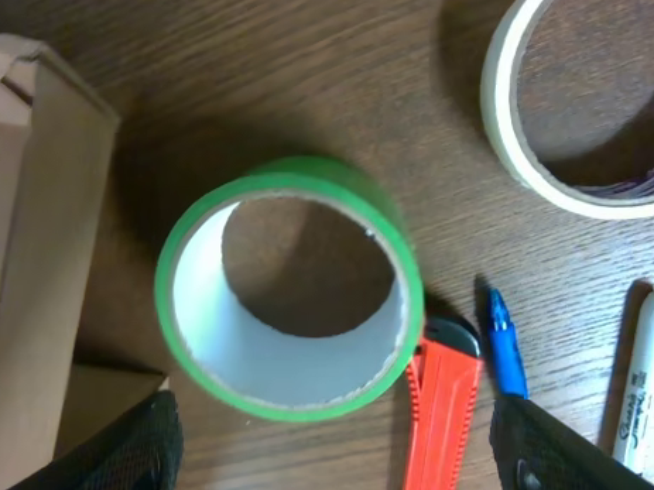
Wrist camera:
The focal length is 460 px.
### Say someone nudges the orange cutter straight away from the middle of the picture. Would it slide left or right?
right

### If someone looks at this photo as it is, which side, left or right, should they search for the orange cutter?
right

